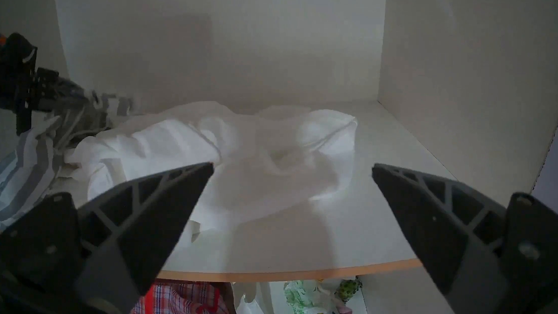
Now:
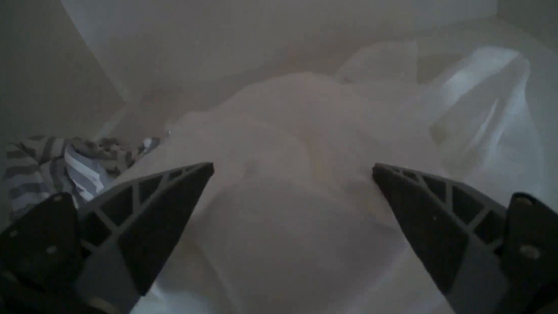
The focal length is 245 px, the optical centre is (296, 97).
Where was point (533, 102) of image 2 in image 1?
[365, 151]
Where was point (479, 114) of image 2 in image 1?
[313, 145]
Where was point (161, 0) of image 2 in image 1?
[137, 37]
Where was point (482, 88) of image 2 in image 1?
[322, 133]
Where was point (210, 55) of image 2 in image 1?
[162, 86]
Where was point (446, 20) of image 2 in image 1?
[338, 98]
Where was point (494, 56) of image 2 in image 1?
[336, 116]
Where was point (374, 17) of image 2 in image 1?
[288, 86]
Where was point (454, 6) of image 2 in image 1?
[344, 90]
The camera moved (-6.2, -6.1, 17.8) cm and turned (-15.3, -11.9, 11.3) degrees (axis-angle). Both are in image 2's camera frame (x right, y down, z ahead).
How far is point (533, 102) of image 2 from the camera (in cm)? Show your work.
Match in image 1: (365, 151)
Lens distortion: too large to triangulate
Depth ≈ 25.9 cm
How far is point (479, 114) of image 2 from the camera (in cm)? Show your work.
Match in image 1: (313, 145)
Lens distortion: too large to triangulate
Depth ≈ 22.4 cm
